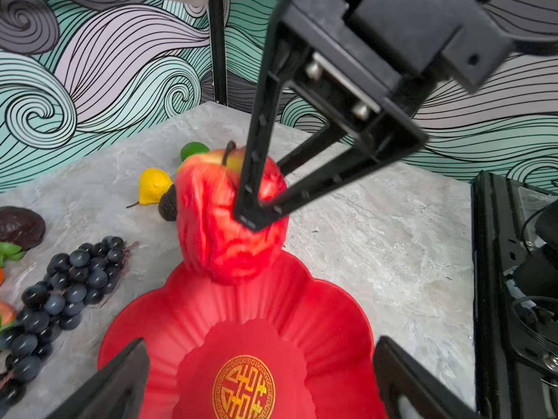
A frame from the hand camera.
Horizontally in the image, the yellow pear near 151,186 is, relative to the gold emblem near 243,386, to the left.
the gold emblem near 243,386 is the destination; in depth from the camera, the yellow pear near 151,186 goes closer
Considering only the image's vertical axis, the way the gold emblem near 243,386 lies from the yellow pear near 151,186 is down.
